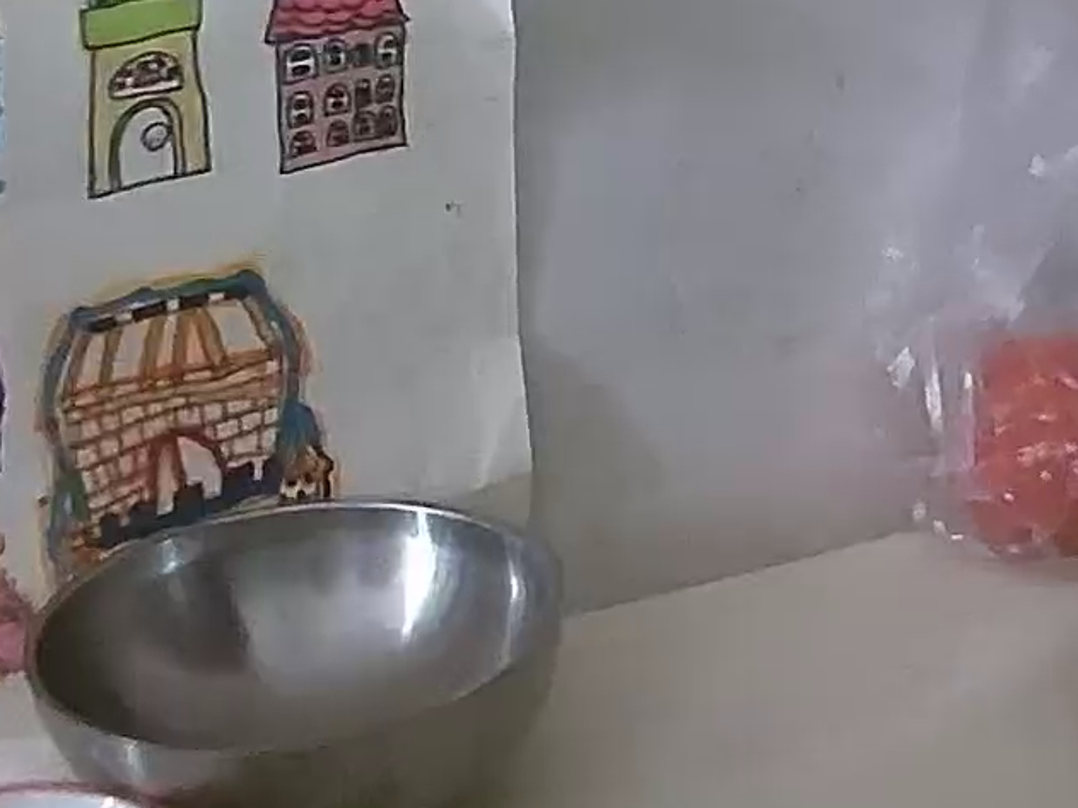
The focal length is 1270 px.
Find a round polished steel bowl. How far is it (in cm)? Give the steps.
Pixel: (296, 670)
Edges: (31, 687), (550, 676)
Apparent size = √((550 - 31)² + (687 - 676)²) = 519 px
True size ≈ 11.7 cm
Distance from the camera = focal length × true size / apparent size = 1270 × 11.7 / 519 = 28.6 cm
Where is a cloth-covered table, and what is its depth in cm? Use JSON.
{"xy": [786, 721], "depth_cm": 31.8}
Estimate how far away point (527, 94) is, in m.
0.340
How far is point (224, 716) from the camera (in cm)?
30.1
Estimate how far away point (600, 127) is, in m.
0.349
